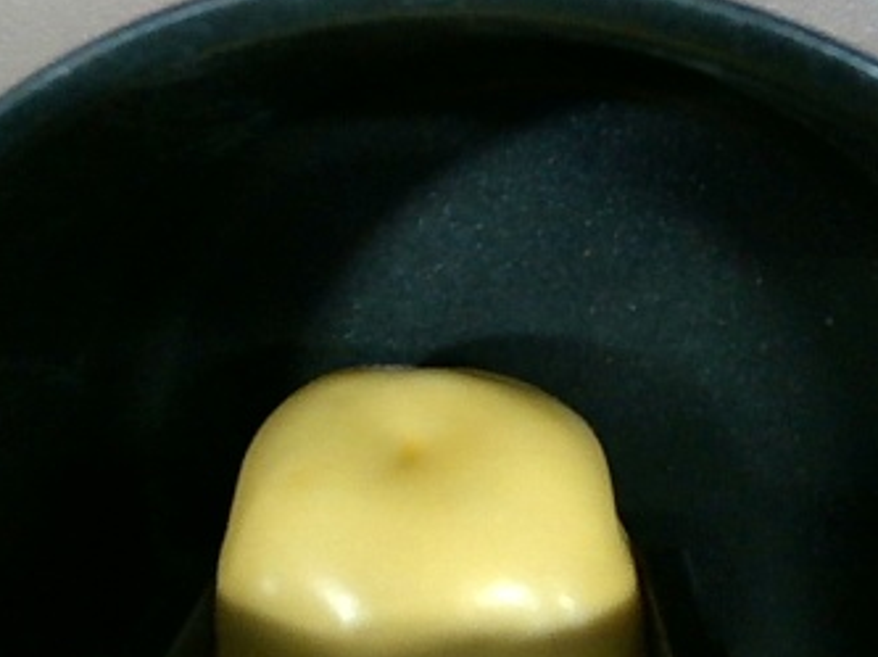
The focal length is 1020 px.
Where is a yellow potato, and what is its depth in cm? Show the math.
Location: (428, 597)
Opposite edges: (217, 608), (642, 608)
Size in the image = 642 - 217 = 425 px
Real size: about 5.9 cm
Distance from the camera = focal length * real size / size in the image = 1020 * 5.9 / 425 = 14.2 cm
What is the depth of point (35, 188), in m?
0.12
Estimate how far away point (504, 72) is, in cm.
17.0
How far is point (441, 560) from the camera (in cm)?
13.7
